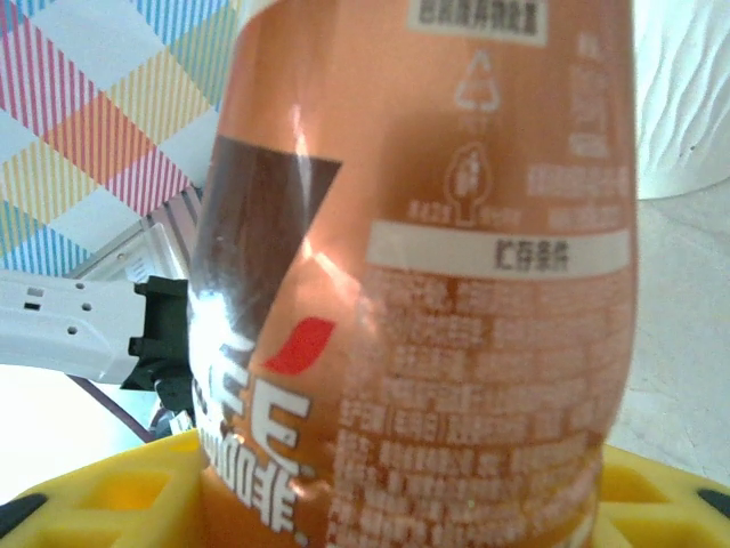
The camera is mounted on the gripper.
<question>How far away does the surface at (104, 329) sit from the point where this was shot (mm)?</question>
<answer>297 mm</answer>
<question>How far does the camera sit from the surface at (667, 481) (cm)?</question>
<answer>6.5 cm</answer>
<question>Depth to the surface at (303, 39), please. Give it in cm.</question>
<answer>4.8 cm</answer>
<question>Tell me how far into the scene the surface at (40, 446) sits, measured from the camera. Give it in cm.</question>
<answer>49.8 cm</answer>
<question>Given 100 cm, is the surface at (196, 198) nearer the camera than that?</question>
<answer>yes</answer>
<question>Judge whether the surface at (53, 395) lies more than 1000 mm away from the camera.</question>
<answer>no</answer>
